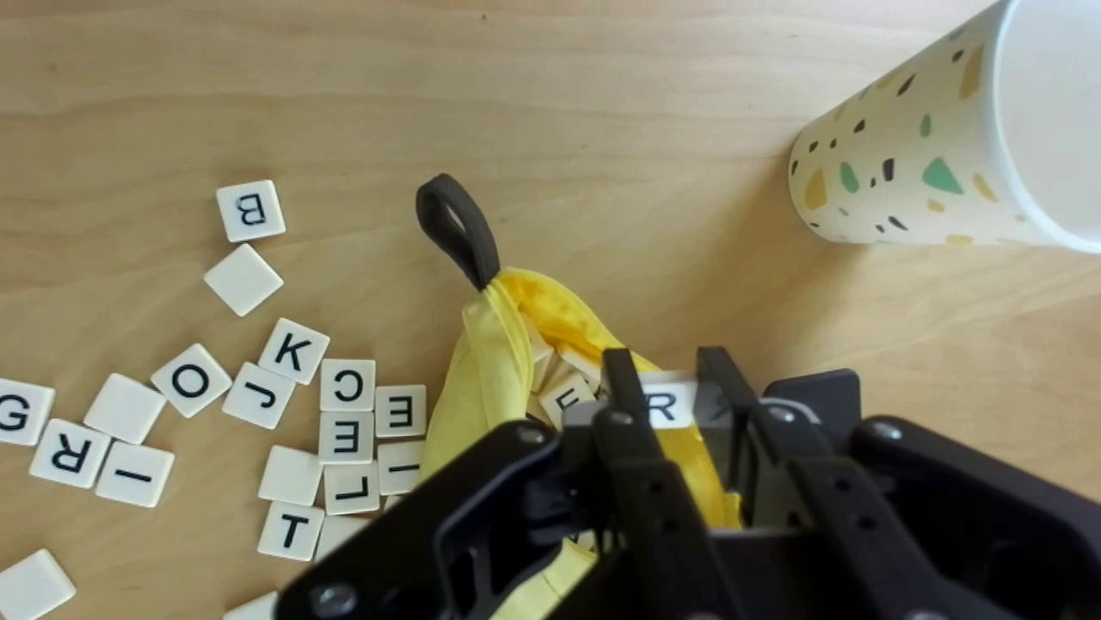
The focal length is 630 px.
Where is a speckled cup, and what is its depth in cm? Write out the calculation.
Position in the image: (920, 156)
Endpoints: (944, 36), (944, 244)
Size in pixels = 244 - 36 = 208 px
Actual size ≈ 6.8 cm
Distance = focal length · actual size / size in pixels = 630 · 6.8 / 208 = 20.6 cm
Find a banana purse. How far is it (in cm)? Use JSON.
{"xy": [478, 369], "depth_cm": 20.5}
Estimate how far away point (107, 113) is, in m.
0.214
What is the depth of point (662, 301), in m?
0.268
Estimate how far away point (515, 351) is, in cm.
20.2
